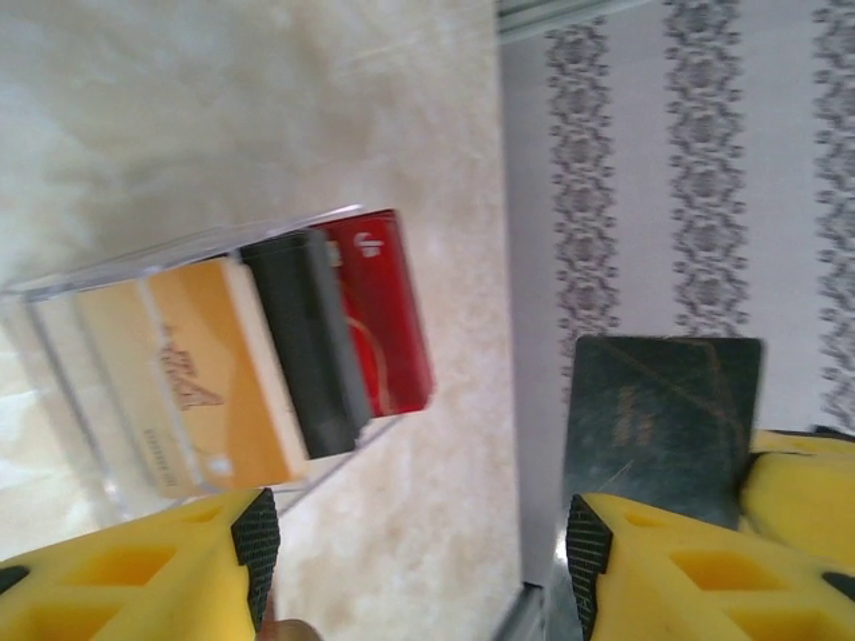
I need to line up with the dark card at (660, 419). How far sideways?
Right by 5.8cm.
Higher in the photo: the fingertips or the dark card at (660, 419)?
The dark card at (660, 419).
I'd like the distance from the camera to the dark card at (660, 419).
12.8cm.
